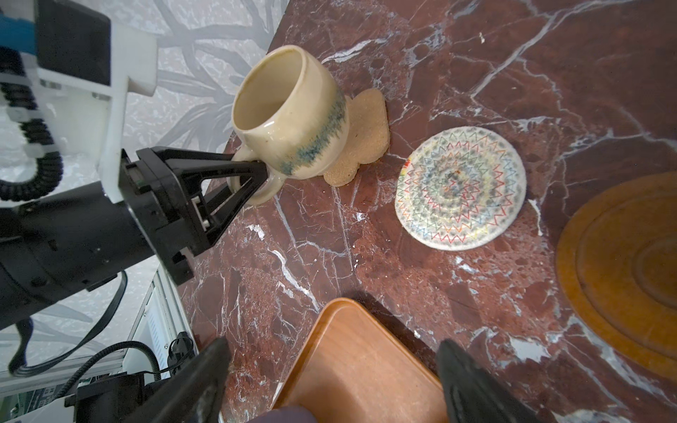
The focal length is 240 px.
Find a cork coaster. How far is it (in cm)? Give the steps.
Pixel: (367, 143)
Endpoints: (348, 182), (378, 90)
Span in pixels = √((378 − 348)² + (182 − 90)²) = 97 px
True span ≈ 10.9 cm
Distance = focal length × true span / span in pixels = 240 × 10.9 / 97 = 27.0 cm
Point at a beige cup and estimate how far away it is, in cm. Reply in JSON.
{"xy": [290, 112], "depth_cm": 18.3}
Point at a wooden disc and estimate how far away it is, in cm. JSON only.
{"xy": [600, 282], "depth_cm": 14.9}
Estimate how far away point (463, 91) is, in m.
0.232
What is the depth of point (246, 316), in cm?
36.1
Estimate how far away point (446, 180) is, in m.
0.220
